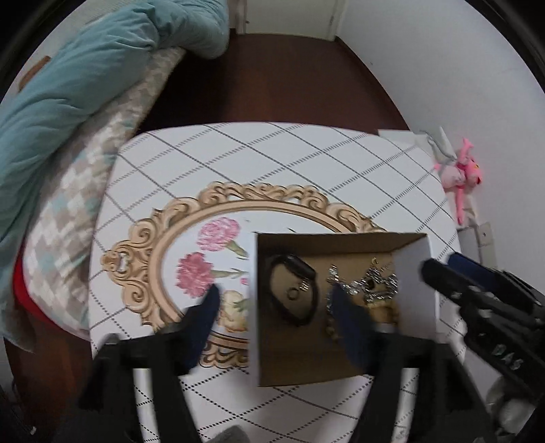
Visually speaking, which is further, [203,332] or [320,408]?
[320,408]

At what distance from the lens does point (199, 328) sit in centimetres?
8.0

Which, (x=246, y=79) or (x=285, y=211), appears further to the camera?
(x=246, y=79)

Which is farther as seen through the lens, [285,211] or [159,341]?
[285,211]

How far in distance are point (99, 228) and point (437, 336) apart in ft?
1.370

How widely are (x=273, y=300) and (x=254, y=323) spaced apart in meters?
0.067

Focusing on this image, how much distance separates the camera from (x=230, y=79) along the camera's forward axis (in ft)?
3.153

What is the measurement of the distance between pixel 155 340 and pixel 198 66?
1.546 metres

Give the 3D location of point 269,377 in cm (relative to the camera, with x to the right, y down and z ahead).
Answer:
(-0.4, 11.7, 13.8)

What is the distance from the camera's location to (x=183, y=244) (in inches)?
8.54

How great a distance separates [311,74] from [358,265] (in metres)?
1.335

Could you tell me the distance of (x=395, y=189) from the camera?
0.267m

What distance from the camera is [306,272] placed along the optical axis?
187 millimetres

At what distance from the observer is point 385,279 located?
0.722 ft

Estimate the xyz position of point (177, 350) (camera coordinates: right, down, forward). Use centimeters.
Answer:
(-3.8, 4.7, 6.6)

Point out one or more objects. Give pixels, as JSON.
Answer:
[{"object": "black band", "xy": [293, 290]}, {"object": "silver chain jewelry", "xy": [371, 283]}, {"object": "cardboard box", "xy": [341, 354]}]

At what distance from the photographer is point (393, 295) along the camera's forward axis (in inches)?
8.38

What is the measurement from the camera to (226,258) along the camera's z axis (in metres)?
0.217
